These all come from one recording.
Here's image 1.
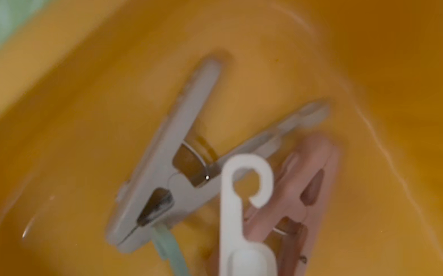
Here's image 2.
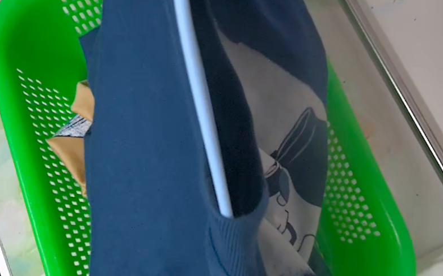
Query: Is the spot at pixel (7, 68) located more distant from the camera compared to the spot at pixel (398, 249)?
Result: yes
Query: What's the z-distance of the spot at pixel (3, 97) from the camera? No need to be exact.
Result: approx. 33 cm
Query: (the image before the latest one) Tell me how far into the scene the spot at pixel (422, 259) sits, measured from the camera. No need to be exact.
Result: approx. 16 cm
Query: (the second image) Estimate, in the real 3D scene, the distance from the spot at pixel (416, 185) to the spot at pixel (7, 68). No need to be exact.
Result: approx. 40 cm
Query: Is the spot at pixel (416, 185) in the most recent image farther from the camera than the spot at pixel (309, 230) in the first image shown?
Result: yes
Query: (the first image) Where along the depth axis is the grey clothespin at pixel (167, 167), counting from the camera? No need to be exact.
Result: approx. 11 cm
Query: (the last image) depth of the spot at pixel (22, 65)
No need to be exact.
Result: approx. 36 cm
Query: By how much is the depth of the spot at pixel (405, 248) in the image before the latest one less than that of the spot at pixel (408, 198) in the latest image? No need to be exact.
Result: 23 cm
